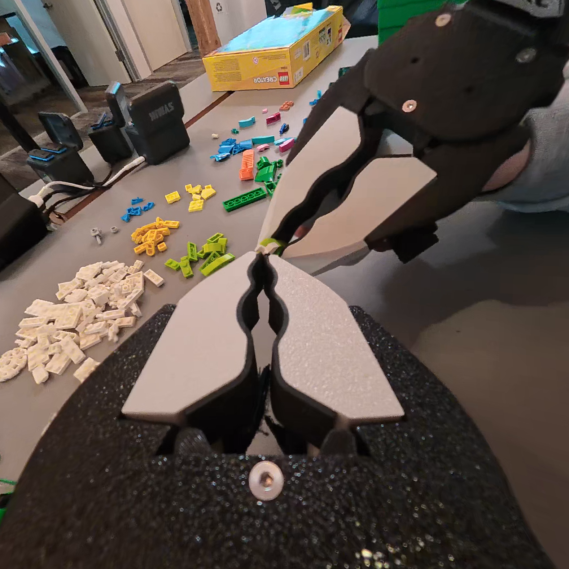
Say which is nearer to the lens: point [145, 425] or point [413, 27]. point [145, 425]
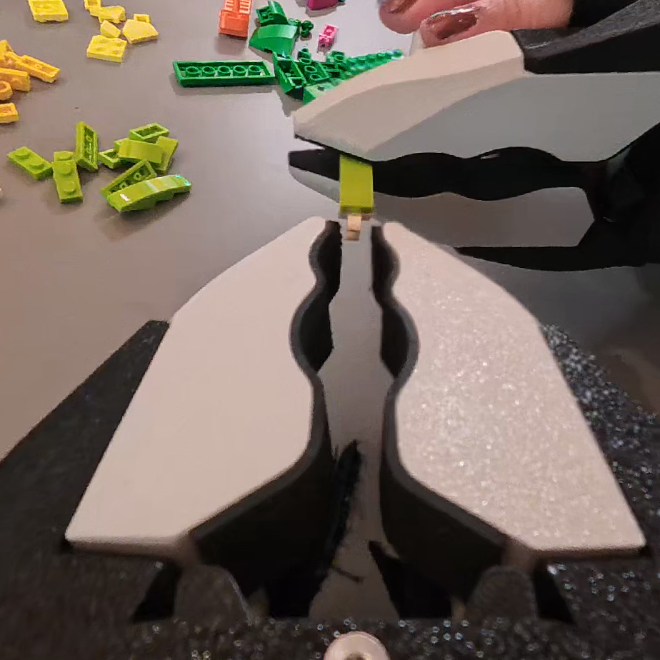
Say which is nearer to the lens: point [336, 148] or point [425, 507]. point [425, 507]
